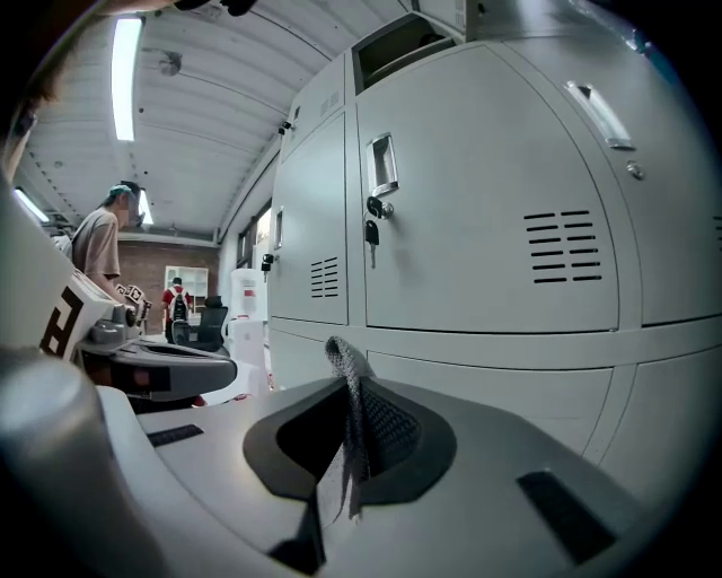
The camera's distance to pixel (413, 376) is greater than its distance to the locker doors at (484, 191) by 4.1 cm.
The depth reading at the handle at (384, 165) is 20.2 cm.
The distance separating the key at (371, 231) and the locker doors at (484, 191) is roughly 12.2 cm.
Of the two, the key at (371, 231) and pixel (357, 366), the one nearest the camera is pixel (357, 366).
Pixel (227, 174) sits 194.1 cm from the camera.
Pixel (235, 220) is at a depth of 286.5 cm.
